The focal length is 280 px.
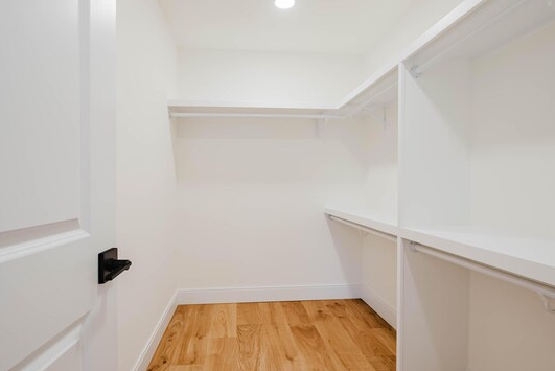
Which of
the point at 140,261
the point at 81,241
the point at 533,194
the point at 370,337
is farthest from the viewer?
the point at 370,337

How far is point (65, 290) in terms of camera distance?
524 mm

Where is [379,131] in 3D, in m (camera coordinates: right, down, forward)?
(0.87, -0.46, 2.45)

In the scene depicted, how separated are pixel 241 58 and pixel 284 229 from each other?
5.41 ft

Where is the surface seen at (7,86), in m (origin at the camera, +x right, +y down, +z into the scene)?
(-0.39, -0.14, 0.41)

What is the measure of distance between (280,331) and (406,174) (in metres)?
1.44

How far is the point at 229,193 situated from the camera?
2610 millimetres

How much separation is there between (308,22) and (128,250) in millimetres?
2049

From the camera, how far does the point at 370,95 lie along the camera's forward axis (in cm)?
202

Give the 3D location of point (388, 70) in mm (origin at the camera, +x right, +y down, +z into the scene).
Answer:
(594, -613, 1552)

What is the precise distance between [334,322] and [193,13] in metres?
2.58

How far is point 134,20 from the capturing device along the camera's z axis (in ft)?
4.97

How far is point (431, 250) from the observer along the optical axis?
1.30 meters

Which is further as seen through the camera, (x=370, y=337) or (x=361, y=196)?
(x=361, y=196)

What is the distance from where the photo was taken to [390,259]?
2220mm

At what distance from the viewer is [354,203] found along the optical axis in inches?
107

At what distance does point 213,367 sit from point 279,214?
1.35 meters

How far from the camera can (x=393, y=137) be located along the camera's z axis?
2244mm

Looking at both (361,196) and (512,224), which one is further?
(361,196)

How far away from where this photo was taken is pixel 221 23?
2.27m

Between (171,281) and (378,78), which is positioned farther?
(171,281)

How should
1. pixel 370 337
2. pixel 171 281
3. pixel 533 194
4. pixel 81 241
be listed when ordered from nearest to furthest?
pixel 81 241 < pixel 533 194 < pixel 370 337 < pixel 171 281

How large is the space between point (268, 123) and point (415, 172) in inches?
60.2
